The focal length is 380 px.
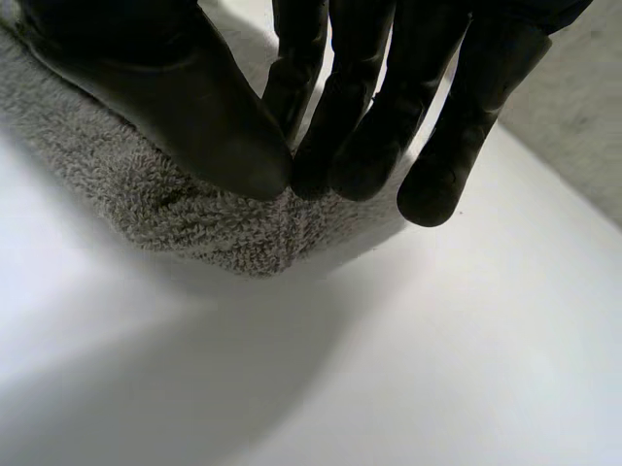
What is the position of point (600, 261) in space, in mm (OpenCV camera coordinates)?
(336, 37, 436)

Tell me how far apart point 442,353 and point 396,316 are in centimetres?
3.6

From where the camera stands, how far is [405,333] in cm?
22.5

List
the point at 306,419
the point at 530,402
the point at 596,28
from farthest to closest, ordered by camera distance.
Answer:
the point at 596,28, the point at 530,402, the point at 306,419

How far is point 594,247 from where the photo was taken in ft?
1.501

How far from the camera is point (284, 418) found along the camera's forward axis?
0.562 ft

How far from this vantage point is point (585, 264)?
406 mm

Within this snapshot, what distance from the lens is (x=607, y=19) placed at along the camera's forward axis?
0.525 meters

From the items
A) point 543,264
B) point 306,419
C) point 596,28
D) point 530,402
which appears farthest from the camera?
point 596,28

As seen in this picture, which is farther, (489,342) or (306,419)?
(489,342)

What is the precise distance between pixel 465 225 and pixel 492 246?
3.0cm

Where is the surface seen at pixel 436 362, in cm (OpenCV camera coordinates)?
(7.6, 7.8, 22.4)

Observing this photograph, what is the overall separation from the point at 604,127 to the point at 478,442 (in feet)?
1.809

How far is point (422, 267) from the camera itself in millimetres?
262

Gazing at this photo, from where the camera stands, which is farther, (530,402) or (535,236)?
(535,236)

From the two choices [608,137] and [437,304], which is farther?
[608,137]

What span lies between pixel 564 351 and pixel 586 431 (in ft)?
0.180

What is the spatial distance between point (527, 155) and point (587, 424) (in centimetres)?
44.8

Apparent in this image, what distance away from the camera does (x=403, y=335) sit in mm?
224

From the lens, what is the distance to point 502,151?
21.84 inches

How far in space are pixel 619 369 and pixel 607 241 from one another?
0.817 ft

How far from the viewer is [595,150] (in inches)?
22.34

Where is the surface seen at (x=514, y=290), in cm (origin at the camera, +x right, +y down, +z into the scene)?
(16.3, 4.8, 30.0)
